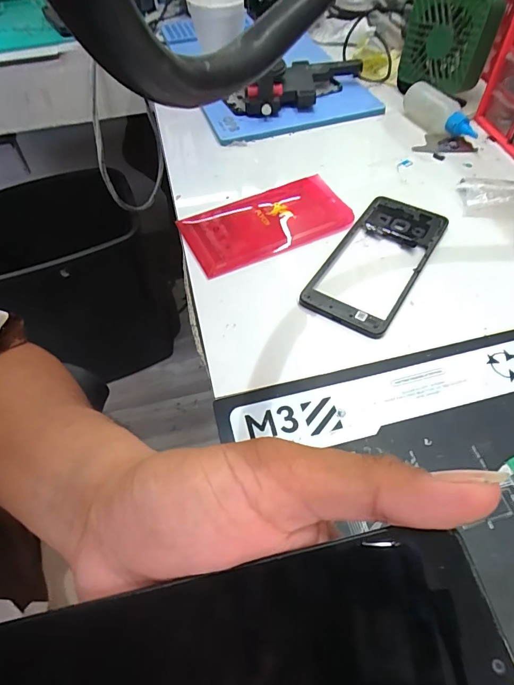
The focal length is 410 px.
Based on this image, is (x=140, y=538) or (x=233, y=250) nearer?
(x=140, y=538)

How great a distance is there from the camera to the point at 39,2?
2.243 feet

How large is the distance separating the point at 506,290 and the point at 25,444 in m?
0.369

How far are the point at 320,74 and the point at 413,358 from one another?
1.395ft

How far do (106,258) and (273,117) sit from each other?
18.41 inches

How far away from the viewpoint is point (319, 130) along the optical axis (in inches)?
20.43

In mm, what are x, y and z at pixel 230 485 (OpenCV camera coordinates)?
(-8, 43, 124)

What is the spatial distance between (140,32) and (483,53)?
1.784ft

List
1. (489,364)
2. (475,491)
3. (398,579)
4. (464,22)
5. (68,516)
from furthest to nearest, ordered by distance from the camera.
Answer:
1. (464,22)
2. (489,364)
3. (398,579)
4. (68,516)
5. (475,491)

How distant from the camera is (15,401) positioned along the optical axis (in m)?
0.246

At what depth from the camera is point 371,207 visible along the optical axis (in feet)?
1.334

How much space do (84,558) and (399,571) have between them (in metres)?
0.179

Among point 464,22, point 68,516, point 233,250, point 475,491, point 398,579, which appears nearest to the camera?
point 475,491

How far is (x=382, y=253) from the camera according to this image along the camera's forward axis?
380mm

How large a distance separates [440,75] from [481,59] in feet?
0.168

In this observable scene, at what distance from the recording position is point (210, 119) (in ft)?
1.630

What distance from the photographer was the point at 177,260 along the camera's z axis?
4.432 feet

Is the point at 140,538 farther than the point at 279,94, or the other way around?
the point at 279,94

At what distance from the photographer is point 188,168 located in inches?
49.02

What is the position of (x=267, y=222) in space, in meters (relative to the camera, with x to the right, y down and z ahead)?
(0.010, -0.115, 0.390)

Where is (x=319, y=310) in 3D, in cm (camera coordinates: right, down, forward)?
(5.2, -2.6, 33.5)

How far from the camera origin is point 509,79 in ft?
1.557

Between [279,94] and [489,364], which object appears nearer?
[489,364]
